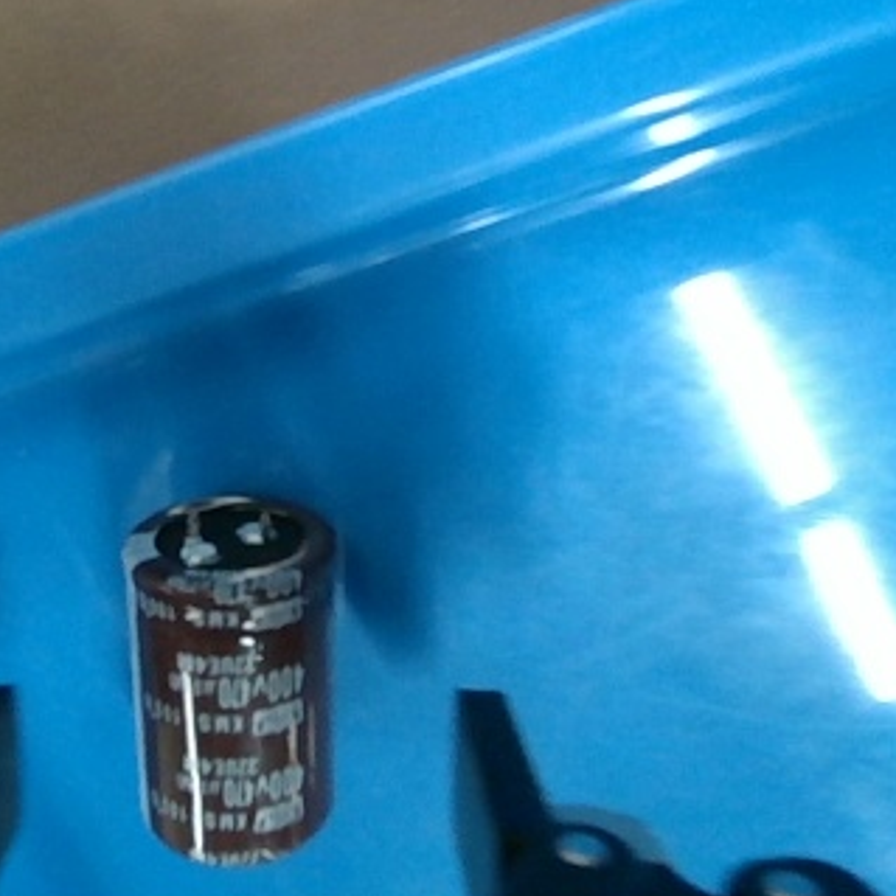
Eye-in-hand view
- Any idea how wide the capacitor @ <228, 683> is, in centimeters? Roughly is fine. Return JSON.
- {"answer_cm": 3}
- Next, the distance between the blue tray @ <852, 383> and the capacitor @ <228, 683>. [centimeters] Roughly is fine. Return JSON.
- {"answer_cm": 10}
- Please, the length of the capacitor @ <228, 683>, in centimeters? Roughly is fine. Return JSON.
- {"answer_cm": 5}
